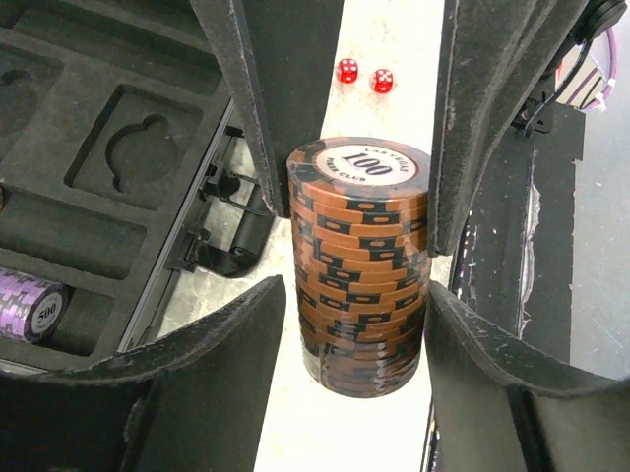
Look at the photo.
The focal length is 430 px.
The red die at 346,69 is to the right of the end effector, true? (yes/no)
No.
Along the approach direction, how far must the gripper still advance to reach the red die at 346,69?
About 0.316 m.
